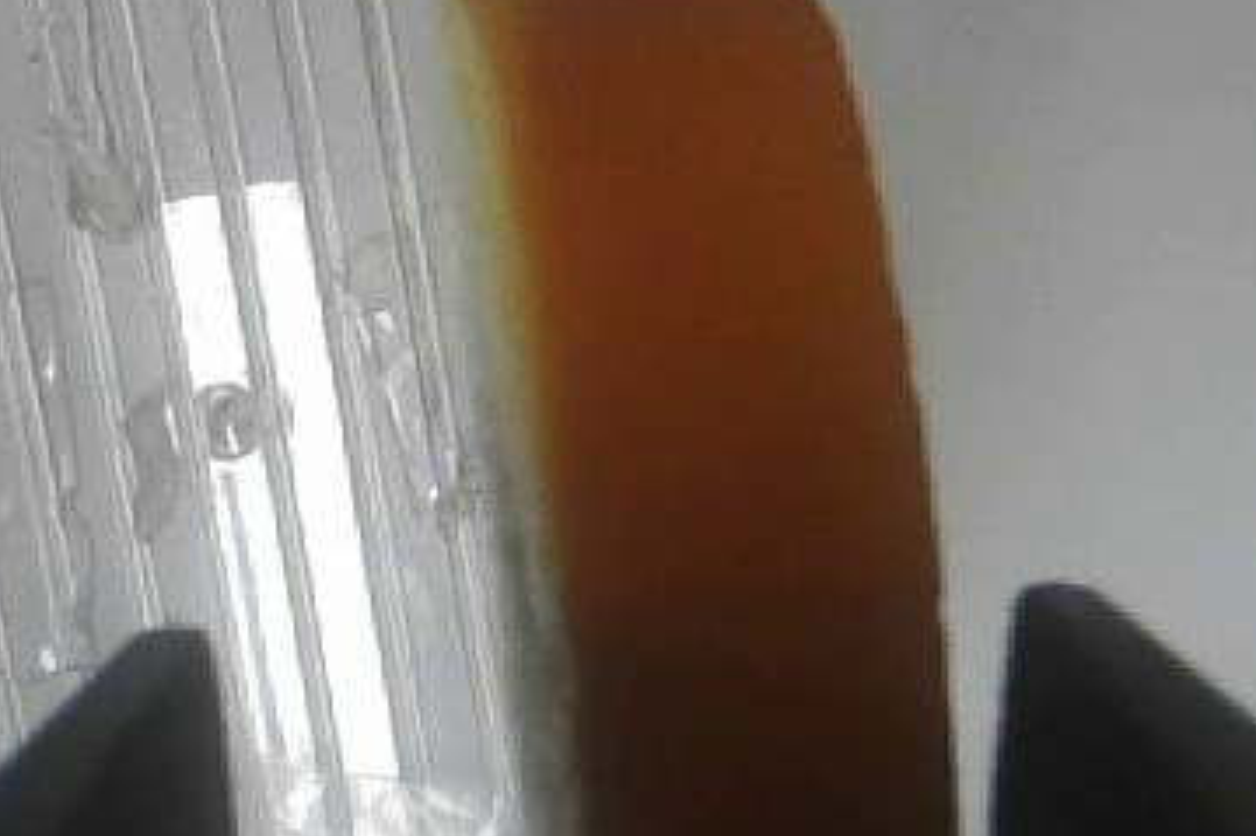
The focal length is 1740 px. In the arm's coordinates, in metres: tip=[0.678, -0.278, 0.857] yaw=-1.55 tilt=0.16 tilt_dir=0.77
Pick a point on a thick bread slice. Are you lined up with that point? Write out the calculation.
Thick bread slice: at (722, 557)
Where the gripper would land: (656, 312)
Offset right in the image ≈ 0.009 m
Offset up in the image ≈ 0.026 m (as if seen from straight overhead; perspective puts the point's pixel below the landing spot)
Image right, in the arm's axes = (cos(yaw), sin(yaw)) = (cos(-1.55), sin(-1.55)) = (0.021, -1.000)
Image up, in the arm's axes = (-sin(yaw), cos(yaw)) = (1.000, 0.021)
Move = offset right × image right + offset up × image up = 0.009 × (0.021, -1.000) + 0.026 × (1.000, 0.021) = (0.026, -0.008) m
New position = tip + move = (0.678, -0.278) + (0.026, -0.008) = (0.704, -0.286) m
Length of the move = √(0.026² + (-0.008)²) = 0.027 m
Lined up (within 0.02 m)? 0.027 ≥ 0.02, so no
